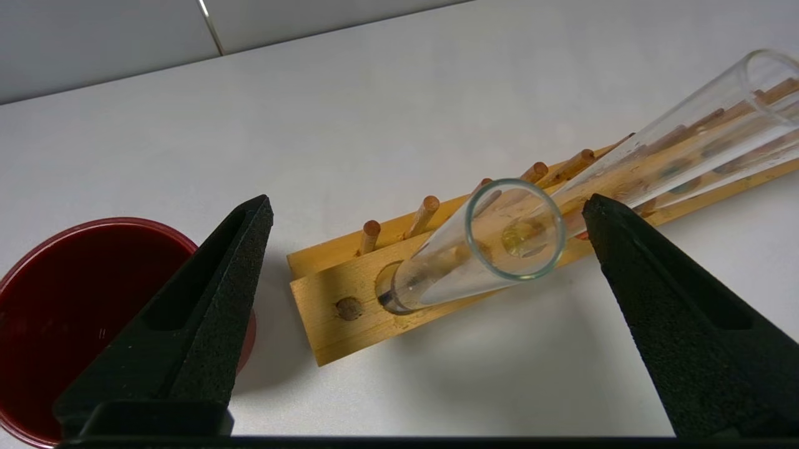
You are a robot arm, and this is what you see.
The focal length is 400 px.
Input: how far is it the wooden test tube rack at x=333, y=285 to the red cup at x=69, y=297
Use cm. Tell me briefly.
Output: About 11.7 centimeters, straight-line.
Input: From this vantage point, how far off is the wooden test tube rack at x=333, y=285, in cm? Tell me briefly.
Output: Estimated at 15.9 centimeters.
